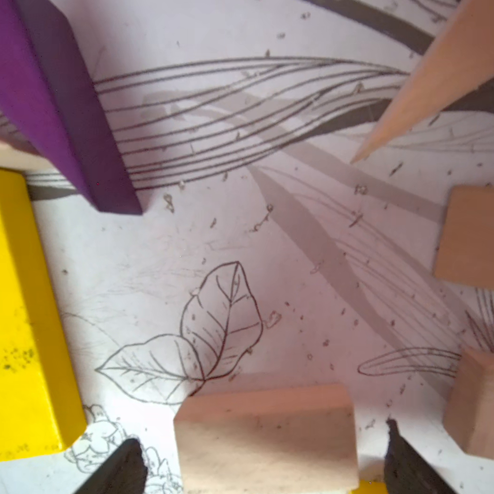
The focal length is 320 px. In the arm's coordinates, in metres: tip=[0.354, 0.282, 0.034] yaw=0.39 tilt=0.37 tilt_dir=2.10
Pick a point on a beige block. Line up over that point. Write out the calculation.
Beige block: pixel (259, 443)
Going straight down, the gripper lands at: (266, 438)
Gap right in the picture ≈ -0.003 m
Gap up in the picture ≈ -0.001 m
Picture right, in the arm's axes = (cos(yaw), sin(yaw)) = (cos(0.39), sin(0.39)) = (0.925, 0.380)
Picture up, in the arm's axes = (-sin(yaw), cos(yaw)) = (-0.380, 0.925)
Move = gap right * picture right + gap up * picture up = -0.003 * (0.925, 0.380) + (-0.001) * (-0.380, 0.925) = (-0.002, -0.002) m
New position = tip + move = (0.354, 0.282) + (-0.002, -0.002) = (0.352, 0.280) m
Distance to move = sqrt((-0.002)^2 + (-0.002)^2) = 0.003 m
Lined up before moving (within 0.02 m)? 0.003 < 0.02, so yes
